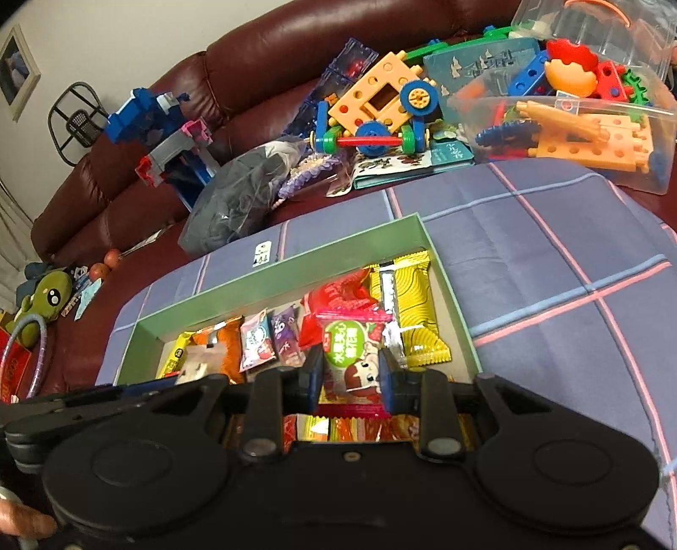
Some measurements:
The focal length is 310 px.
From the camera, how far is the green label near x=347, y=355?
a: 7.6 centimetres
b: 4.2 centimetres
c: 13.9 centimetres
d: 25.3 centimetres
c: 13.9 centimetres
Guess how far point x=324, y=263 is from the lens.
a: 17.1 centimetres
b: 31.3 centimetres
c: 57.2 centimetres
b: 31.3 centimetres
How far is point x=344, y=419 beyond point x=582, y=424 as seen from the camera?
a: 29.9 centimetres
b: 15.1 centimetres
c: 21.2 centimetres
b: 15.1 centimetres
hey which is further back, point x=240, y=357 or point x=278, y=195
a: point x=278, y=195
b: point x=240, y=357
a: point x=278, y=195
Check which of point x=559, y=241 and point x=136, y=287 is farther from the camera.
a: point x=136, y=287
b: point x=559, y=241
a: point x=136, y=287
